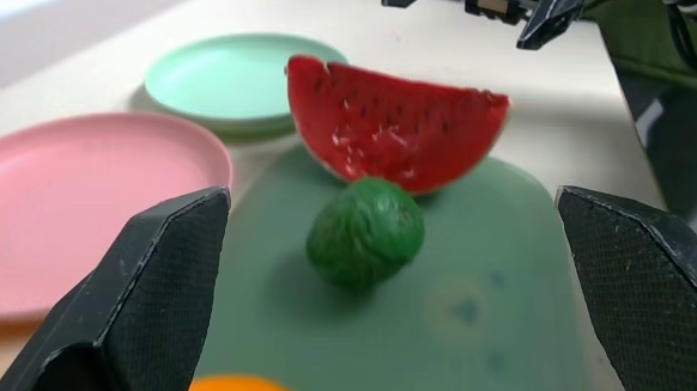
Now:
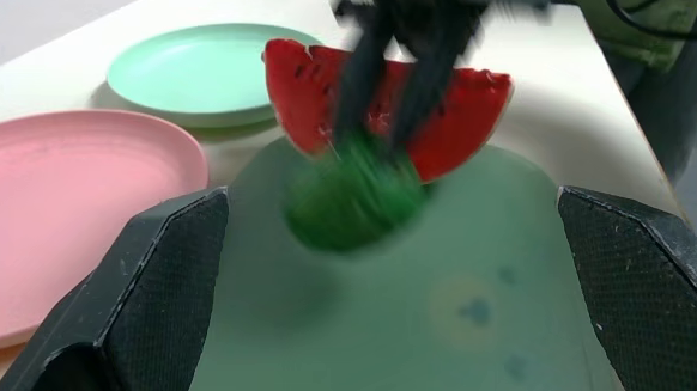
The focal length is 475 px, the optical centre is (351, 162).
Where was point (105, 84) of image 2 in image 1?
[143, 88]
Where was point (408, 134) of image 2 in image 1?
moved
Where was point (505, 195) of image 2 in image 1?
[506, 206]
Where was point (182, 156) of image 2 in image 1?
[209, 158]
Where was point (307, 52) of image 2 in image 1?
[325, 67]
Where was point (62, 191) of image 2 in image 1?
[102, 186]
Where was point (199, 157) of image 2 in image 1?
[225, 160]
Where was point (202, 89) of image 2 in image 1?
[230, 95]
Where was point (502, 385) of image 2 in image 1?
[485, 377]
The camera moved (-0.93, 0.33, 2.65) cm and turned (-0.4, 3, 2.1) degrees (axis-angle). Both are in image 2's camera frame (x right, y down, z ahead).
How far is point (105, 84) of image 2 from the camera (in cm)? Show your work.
In image 1: (143, 88)
Lens distortion: small
With the camera's turn undone = (143, 88) rotated by (0.4, -3, -2.1) degrees = (110, 91)
Parallax in y = 91 - 84 = 7 px, too small to triangulate
Estimated depth ≈ 43.1 cm
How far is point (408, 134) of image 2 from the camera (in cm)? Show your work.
In image 1: it moved, so can't triangulate
Estimated depth ≈ 19.2 cm
